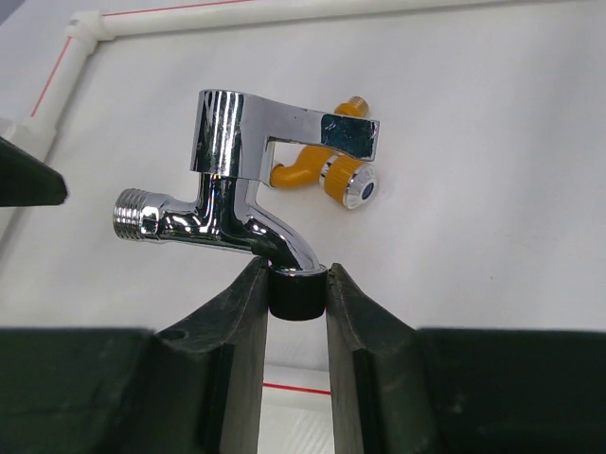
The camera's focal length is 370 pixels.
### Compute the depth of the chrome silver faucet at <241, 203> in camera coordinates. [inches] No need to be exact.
5in

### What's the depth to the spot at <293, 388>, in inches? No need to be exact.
9in

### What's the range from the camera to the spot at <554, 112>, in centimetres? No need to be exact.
31cm

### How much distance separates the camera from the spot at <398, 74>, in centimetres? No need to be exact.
35cm

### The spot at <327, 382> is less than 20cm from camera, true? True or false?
false

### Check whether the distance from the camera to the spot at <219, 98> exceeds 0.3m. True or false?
false

